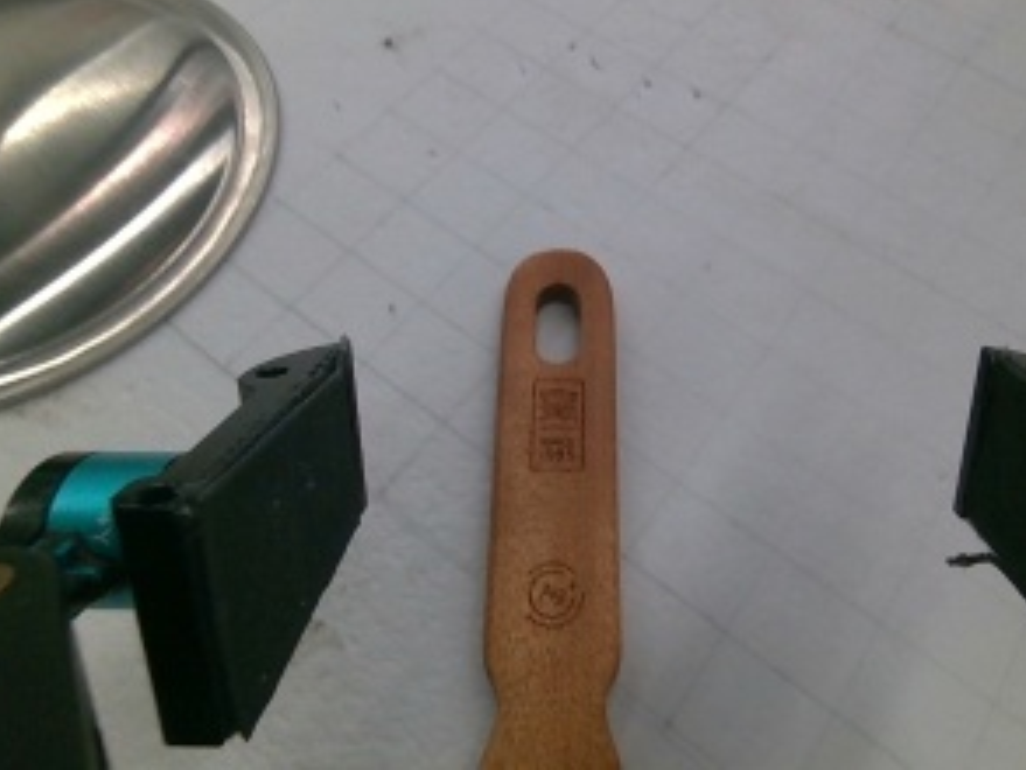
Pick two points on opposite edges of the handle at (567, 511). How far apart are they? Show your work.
Real size: about 2.5 cm
Edges: (491, 511), (618, 511)
Size in the image = 618 - 491 = 127 px
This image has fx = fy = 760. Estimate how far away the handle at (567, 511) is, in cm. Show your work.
Depth = focal length * real size / size in the image = 760 * 2.5 / 127 = 15.0 cm
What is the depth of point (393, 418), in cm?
16.6
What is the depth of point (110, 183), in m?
0.187
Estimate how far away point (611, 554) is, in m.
0.146
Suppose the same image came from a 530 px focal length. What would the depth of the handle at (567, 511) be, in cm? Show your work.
Depth = focal length * real size / size in the image = 530 * 2.5 / 127 = 10.4 cm
